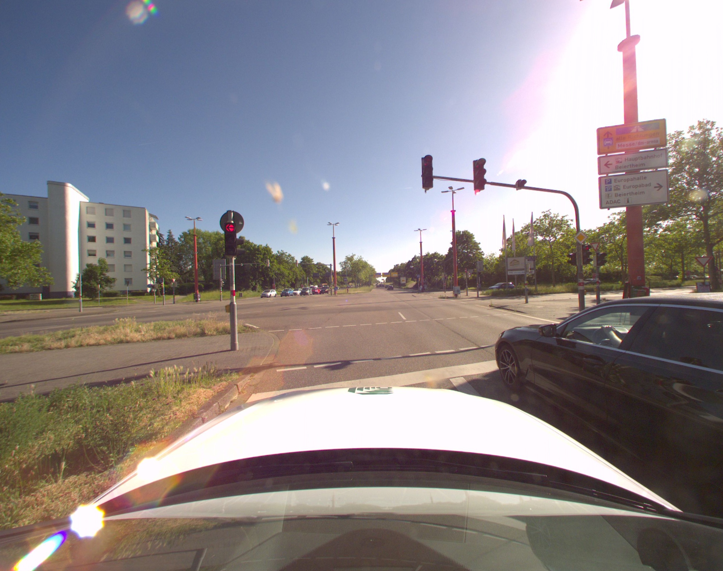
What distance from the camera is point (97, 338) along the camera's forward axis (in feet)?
27.5

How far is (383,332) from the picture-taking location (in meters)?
9.08

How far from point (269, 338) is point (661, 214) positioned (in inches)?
1258

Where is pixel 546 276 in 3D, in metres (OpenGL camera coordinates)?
(46.53, 1.75, -70.13)

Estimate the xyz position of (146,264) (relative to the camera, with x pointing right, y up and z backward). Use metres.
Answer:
(-39.49, 3.38, -48.58)

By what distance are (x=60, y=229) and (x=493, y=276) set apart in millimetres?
87600

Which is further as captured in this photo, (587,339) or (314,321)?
(314,321)

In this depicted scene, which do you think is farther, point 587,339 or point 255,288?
point 255,288

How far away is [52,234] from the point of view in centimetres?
4724

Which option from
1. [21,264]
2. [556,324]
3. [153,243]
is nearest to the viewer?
[556,324]

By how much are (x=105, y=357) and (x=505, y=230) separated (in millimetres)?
37977

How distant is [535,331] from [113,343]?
36.8 feet

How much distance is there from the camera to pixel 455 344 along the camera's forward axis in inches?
273

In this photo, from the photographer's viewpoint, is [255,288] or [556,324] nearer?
[556,324]

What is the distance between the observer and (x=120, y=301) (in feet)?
144

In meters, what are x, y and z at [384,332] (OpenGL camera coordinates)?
(0.60, -1.61, -9.06)

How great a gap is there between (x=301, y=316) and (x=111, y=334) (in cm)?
731

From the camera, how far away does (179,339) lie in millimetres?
8835

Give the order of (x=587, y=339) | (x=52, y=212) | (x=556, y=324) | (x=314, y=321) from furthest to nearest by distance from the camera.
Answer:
1. (x=52, y=212)
2. (x=314, y=321)
3. (x=556, y=324)
4. (x=587, y=339)

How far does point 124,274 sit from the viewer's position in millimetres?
55156

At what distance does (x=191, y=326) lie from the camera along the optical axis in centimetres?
937

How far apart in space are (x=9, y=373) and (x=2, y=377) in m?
0.28

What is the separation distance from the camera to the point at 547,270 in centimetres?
7215
